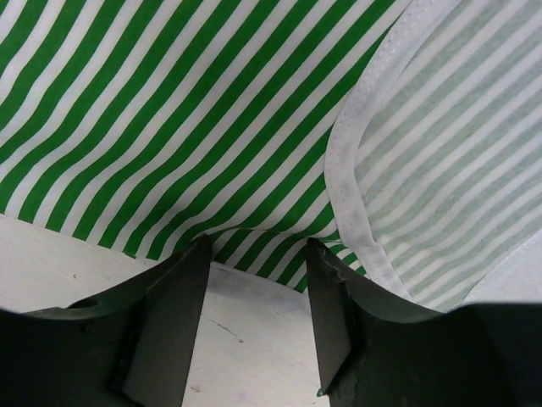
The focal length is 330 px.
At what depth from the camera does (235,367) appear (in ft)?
0.613

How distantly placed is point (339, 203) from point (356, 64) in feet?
0.180

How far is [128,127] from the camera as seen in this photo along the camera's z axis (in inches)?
4.97

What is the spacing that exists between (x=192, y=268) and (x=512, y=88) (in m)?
0.134

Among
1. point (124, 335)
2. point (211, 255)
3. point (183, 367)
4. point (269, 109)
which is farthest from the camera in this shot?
point (211, 255)

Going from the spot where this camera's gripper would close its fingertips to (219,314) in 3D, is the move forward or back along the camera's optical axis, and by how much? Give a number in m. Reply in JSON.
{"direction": "forward", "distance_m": 0.020}

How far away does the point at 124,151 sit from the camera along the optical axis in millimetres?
131

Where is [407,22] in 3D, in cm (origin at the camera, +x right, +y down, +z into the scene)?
(4.6, -6.3, 11.1)

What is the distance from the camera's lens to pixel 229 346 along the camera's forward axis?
180 millimetres

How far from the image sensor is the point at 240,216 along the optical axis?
14.3 centimetres

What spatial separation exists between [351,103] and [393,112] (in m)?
0.017

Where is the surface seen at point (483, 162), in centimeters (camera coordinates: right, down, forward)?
(8.7, -1.9, 13.4)

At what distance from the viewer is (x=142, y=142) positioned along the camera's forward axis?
12.9cm

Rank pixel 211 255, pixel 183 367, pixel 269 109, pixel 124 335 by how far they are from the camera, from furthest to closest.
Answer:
pixel 211 255
pixel 269 109
pixel 183 367
pixel 124 335

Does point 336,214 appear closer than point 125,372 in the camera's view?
No

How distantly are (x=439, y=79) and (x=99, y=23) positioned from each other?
0.121 meters

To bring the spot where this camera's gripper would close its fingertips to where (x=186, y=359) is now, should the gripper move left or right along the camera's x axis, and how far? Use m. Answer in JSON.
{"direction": "left", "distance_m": 0.021}

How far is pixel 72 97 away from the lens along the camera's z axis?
0.397ft

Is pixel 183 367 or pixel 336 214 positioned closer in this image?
pixel 183 367

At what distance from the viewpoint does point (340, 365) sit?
76 mm

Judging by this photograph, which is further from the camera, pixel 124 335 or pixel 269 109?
pixel 269 109

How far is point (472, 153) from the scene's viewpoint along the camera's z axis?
0.435 feet

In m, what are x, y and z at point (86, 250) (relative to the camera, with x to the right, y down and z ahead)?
(-0.086, 0.019, 0.153)

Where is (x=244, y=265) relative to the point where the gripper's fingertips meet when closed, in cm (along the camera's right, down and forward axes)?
(-0.6, 1.0, 0.6)

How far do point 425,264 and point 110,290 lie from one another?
135mm

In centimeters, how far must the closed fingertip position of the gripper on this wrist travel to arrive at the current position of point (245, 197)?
2.4
